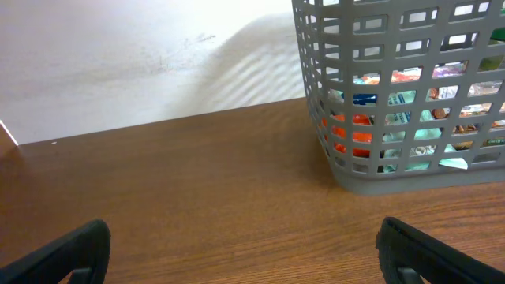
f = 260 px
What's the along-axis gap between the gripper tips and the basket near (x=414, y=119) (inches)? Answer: 6.9 inches
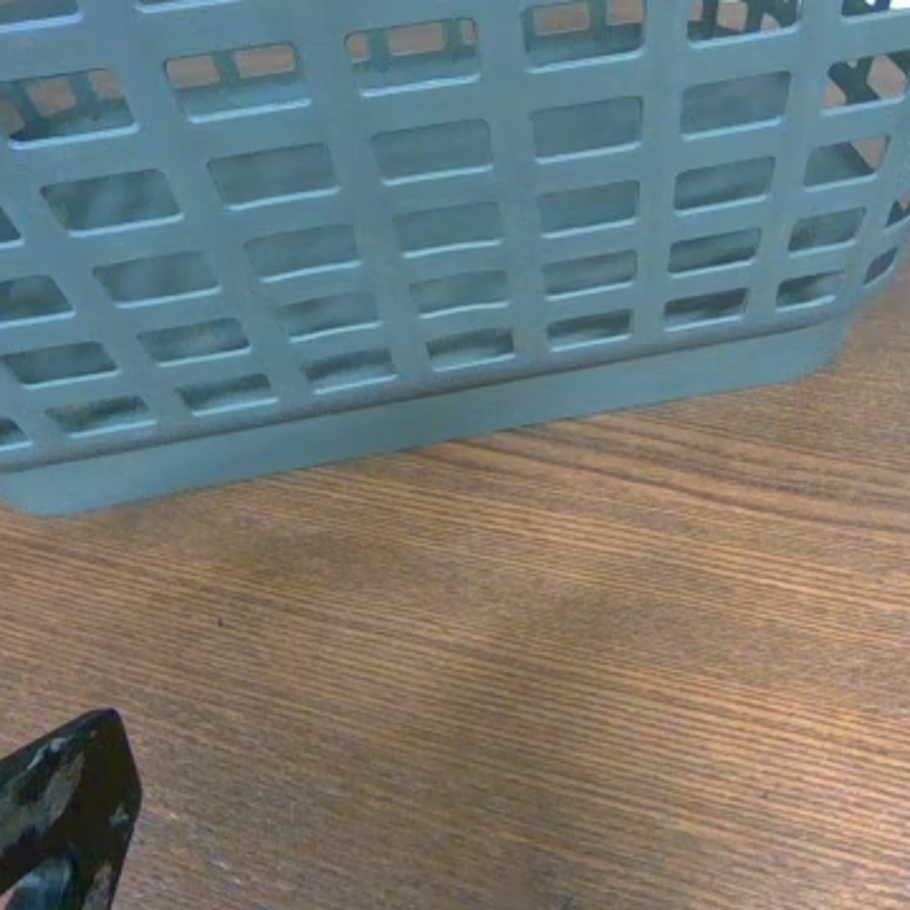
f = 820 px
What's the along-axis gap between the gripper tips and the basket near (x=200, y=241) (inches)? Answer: 5.1 inches
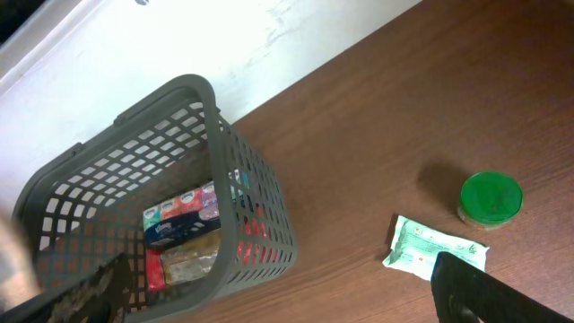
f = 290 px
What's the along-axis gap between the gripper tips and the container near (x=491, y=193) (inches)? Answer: 9.7 inches
